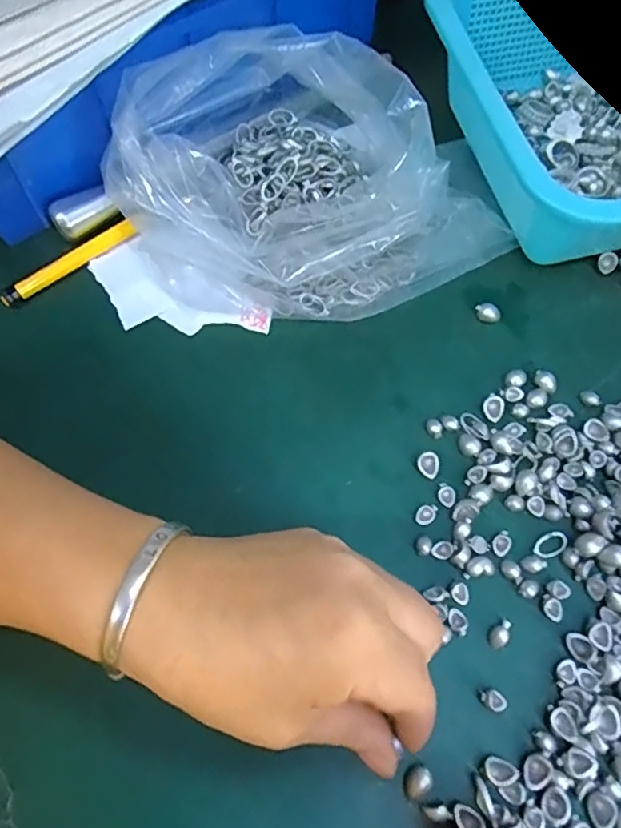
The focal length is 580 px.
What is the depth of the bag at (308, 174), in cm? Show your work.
Opposite edges: (120, 209), (499, 212)
Real span ≈ 19.8 cm
Span in pixels = √((499 − 120)² + (212 − 209)²) = 379 px
Depth = focal length × real span ÷ span in pixels = 580 × 19.8 ÷ 379 = 30.3 cm
